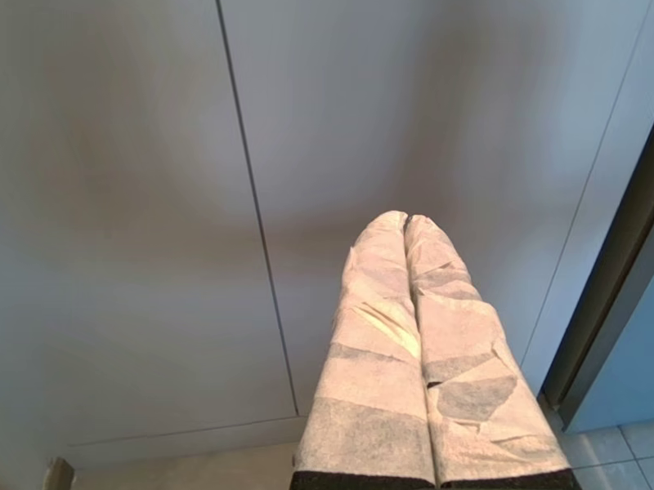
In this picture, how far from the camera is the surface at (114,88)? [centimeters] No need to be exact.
The distance from the camera to the surface at (114,88) is 53 cm.
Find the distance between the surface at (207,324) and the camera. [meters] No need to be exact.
The distance between the lens and the surface at (207,324) is 0.79 m.
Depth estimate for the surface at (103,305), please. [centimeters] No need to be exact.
Relative to the camera, the surface at (103,305) sits at a depth of 73 cm.
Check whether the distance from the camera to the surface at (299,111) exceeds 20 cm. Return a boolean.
True
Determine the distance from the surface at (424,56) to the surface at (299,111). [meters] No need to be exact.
The Euclidean distance from the surface at (424,56) to the surface at (299,111) measures 0.14 m.
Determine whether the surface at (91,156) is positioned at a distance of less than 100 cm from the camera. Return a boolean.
True
